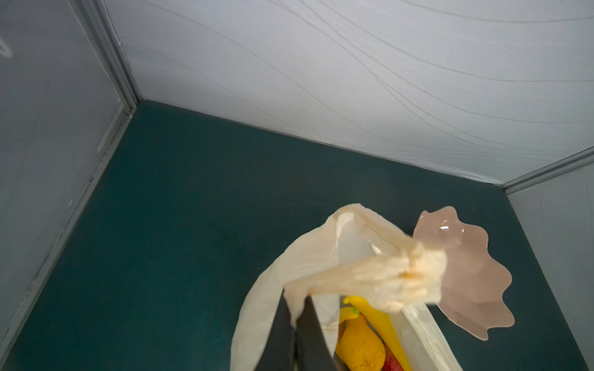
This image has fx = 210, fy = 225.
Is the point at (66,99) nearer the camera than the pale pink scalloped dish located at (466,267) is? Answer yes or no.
yes
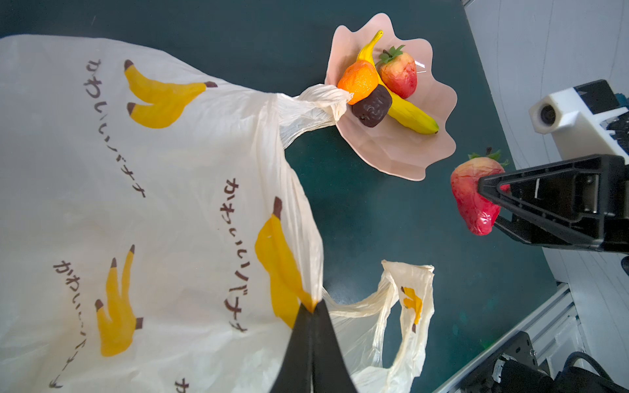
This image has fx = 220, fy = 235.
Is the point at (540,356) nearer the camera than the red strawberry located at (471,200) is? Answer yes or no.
no
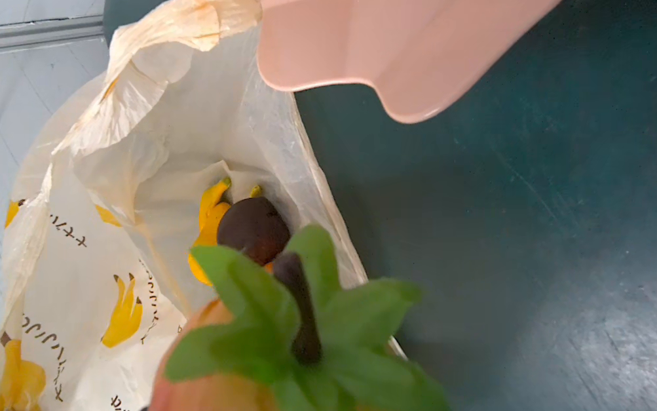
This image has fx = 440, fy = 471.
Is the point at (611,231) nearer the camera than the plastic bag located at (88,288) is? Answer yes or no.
yes
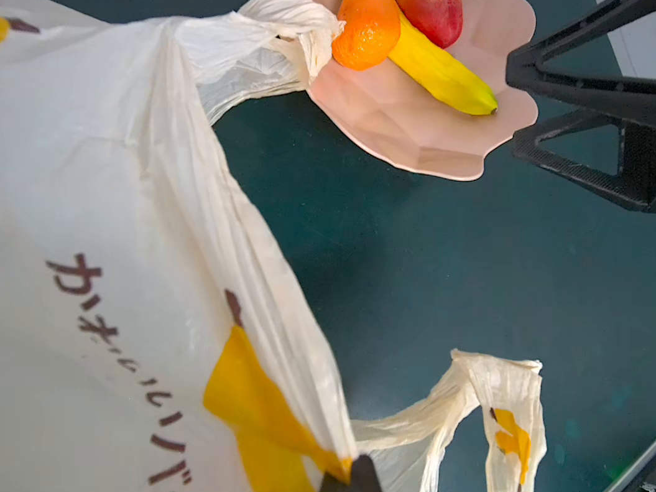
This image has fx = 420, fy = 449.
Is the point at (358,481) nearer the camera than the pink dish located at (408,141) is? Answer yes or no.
yes
